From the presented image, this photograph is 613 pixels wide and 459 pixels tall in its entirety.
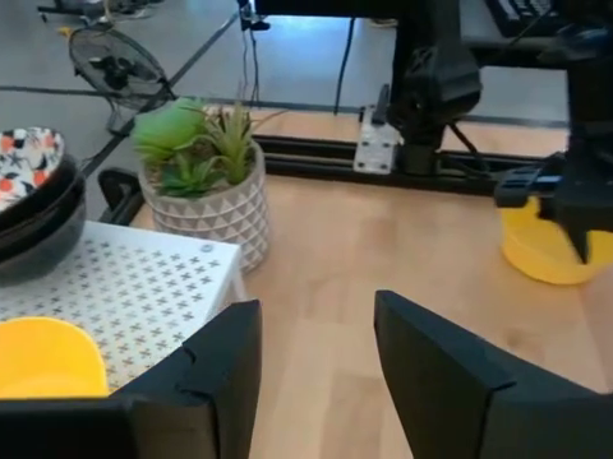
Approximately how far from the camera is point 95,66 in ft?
6.624

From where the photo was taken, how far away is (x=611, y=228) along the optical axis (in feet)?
1.093

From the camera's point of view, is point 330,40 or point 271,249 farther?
point 330,40

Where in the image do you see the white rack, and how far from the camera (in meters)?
(144, 300), 0.286 meters

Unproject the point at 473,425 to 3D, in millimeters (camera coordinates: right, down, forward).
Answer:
(25, 30, 64)

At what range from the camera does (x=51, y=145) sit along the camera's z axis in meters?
0.293

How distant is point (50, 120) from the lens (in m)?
2.344

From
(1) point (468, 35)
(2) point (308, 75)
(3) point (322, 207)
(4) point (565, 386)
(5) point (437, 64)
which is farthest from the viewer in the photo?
(2) point (308, 75)

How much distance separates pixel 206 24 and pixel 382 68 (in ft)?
5.232

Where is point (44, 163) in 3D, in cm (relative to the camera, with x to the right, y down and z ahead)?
(-20.2, -5.1, 30.2)

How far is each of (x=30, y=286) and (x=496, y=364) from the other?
1.088ft

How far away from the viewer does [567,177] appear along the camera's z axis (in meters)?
0.352

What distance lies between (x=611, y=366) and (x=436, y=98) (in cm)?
31.6

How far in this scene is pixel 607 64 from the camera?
1.036 feet

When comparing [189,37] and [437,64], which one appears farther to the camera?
[189,37]

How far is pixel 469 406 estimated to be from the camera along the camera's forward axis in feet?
0.212

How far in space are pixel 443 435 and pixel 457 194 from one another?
530mm

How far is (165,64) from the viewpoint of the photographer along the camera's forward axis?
2.829 metres
